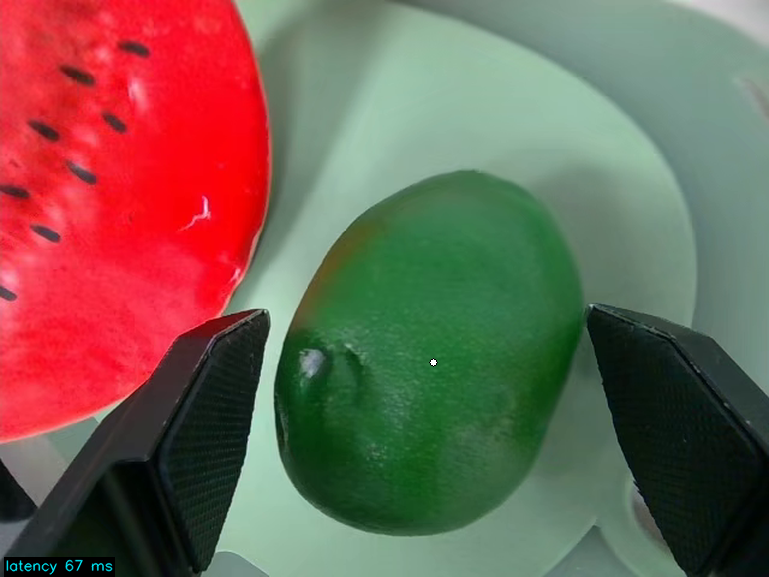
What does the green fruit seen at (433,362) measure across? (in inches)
2.0 inches

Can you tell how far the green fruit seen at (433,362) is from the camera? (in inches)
3.1 inches

